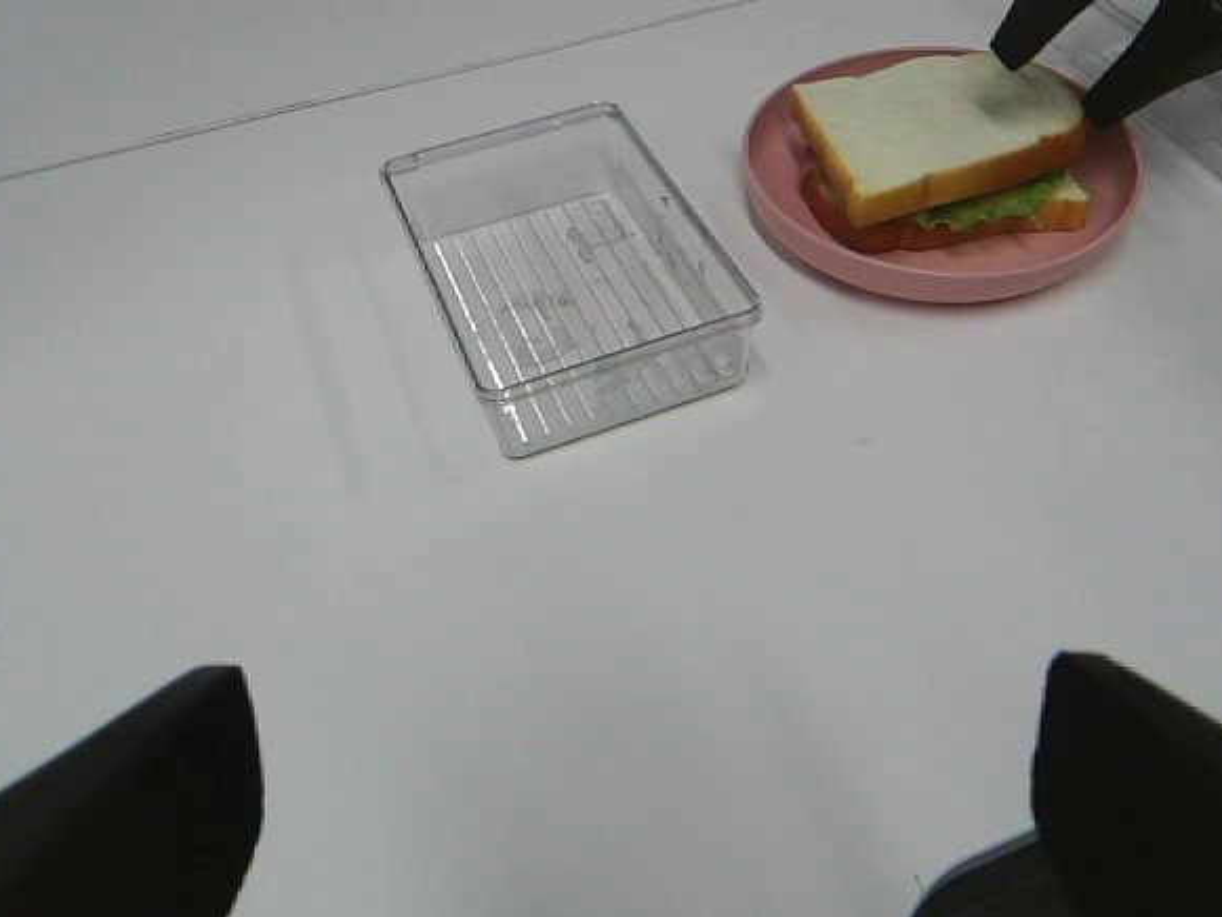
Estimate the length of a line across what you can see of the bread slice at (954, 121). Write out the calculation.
True size ≈ 14.0 cm
Edge pixels: (816, 159), (1074, 90)
Size in the image = sqrt((1074 - 816)^2 + (159 - 90)^2) = 267 px
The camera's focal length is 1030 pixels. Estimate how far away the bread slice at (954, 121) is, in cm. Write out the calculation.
Depth = focal length * true size / size in the image = 1030 * 14.0 / 267 = 54.0 cm
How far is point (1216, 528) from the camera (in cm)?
42.9
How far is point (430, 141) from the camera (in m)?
0.639
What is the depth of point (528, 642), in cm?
40.8
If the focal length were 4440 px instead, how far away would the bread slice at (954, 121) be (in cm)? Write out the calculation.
Depth = focal length * true size / size in the image = 4440 * 14.0 / 267 = 232.8 cm
